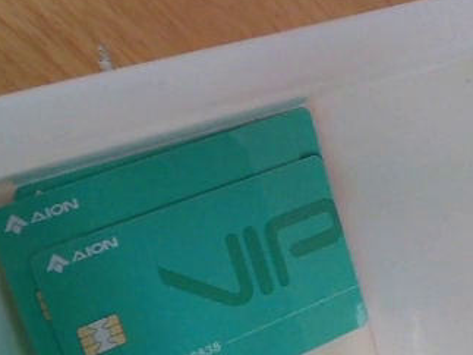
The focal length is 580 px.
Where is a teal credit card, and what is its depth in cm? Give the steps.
Position in the image: (213, 288)
Endpoints: (63, 350), (346, 249)
Size in the image = sqrt((346 - 63)^2 + (350 - 249)^2) = 300 px
Physical size: about 8.5 cm
Distance = focal length * physical size / size in the image = 580 * 8.5 / 300 = 16.4 cm
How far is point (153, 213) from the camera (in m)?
0.15
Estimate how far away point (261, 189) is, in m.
0.16
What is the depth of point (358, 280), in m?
0.18
